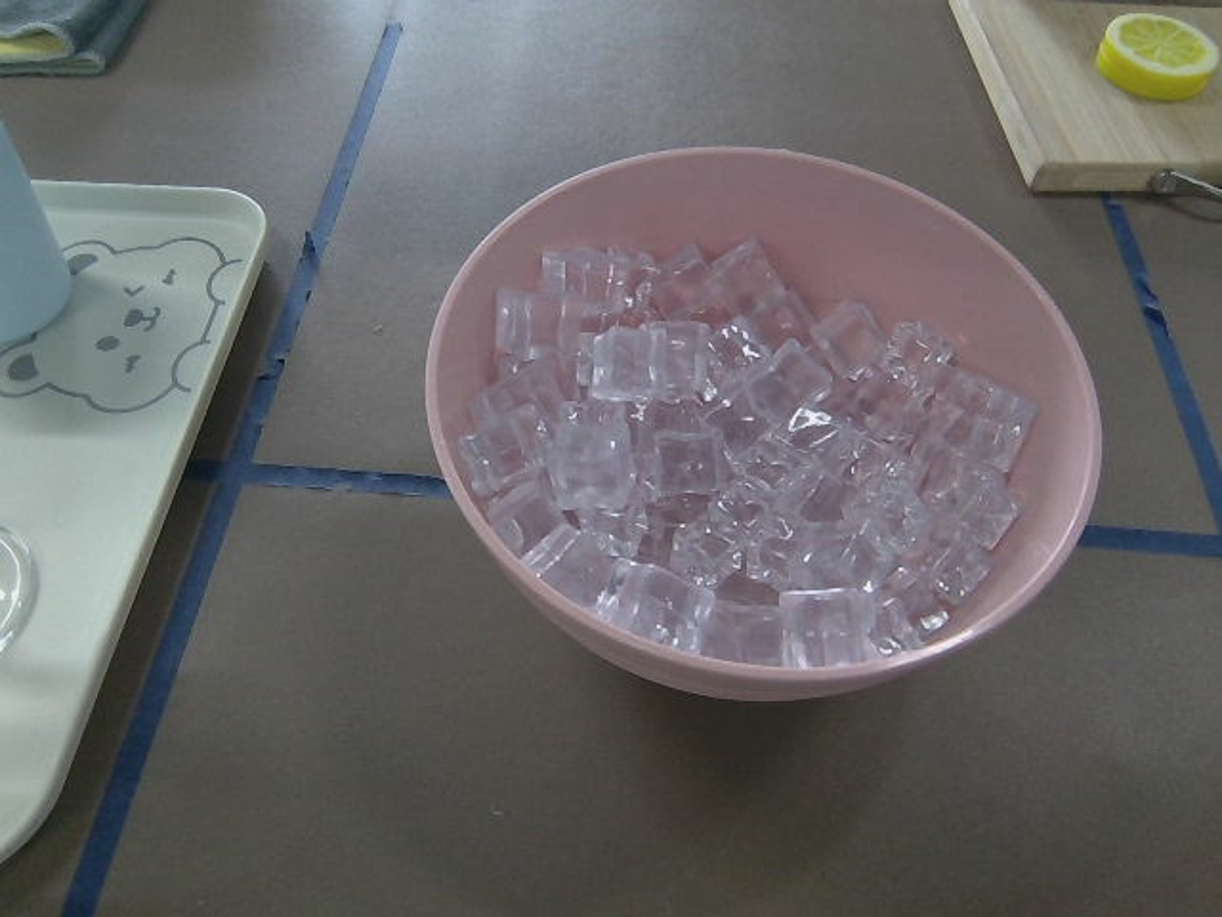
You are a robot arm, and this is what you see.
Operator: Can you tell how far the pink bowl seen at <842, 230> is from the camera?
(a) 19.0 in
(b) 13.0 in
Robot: (b)
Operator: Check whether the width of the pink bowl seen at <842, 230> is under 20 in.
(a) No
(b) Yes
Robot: (b)
